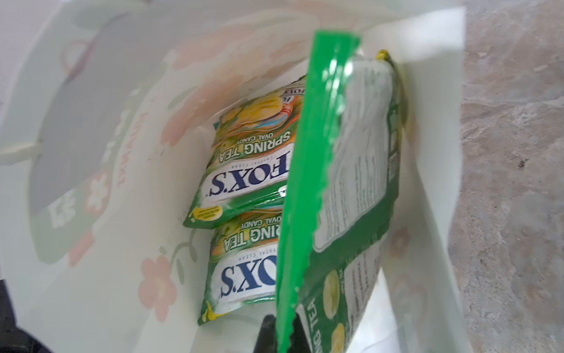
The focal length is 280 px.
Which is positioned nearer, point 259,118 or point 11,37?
point 259,118

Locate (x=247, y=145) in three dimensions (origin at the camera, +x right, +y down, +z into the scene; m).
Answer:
(-0.029, -0.024, 0.236)

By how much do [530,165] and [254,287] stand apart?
260 mm

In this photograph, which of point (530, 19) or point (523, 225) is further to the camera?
point (530, 19)

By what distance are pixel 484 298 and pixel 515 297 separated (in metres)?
0.021

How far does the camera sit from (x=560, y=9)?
0.287 metres

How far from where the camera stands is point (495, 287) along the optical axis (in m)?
0.228

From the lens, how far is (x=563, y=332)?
20.1cm

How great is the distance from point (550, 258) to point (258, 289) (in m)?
0.229

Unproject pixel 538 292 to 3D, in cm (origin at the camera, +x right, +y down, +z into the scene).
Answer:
(19.6, 8.2, 21.5)

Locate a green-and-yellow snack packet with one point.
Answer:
[353, 161]

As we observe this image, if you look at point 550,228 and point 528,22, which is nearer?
point 550,228

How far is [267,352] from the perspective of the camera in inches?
2.96

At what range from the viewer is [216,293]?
0.222 meters

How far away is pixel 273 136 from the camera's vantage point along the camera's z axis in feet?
0.763

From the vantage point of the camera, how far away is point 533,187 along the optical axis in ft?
0.790

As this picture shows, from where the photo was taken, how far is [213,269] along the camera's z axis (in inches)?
9.10

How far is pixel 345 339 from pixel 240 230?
0.142m
